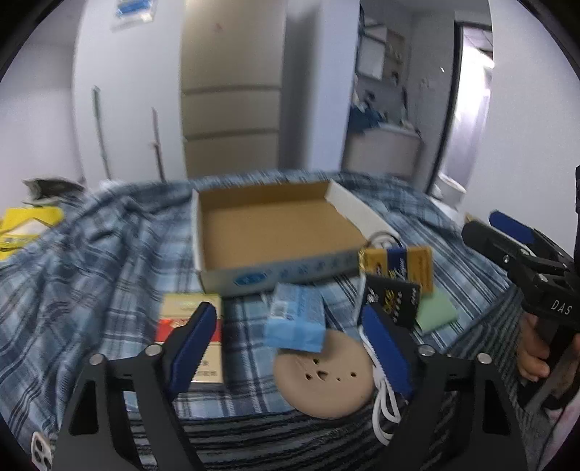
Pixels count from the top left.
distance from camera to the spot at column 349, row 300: 229 millimeters
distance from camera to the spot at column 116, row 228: 250 millimeters
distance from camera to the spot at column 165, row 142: 1303 millimeters
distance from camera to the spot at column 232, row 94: 907 millimeters
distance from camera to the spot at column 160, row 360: 62 millimeters
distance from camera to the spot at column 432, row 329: 190 millimeters
